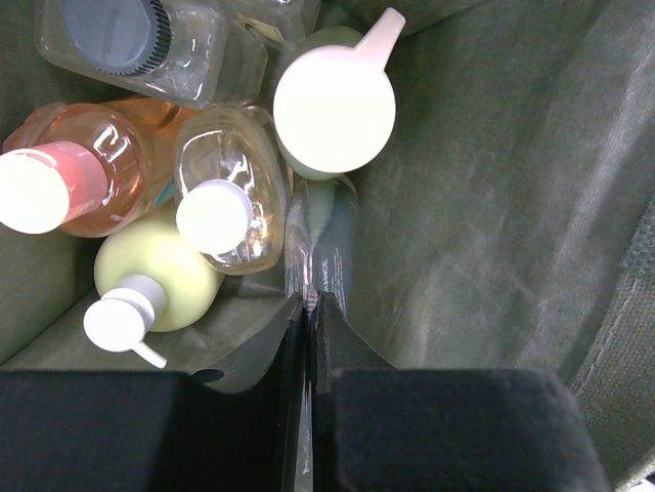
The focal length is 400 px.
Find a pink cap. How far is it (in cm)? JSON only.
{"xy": [53, 183], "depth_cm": 14.3}
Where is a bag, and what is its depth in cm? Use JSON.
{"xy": [508, 189], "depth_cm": 14.5}
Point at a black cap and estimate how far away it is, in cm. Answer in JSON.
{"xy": [121, 36], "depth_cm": 14.6}
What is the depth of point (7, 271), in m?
0.179
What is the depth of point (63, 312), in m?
0.242
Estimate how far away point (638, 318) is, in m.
0.084
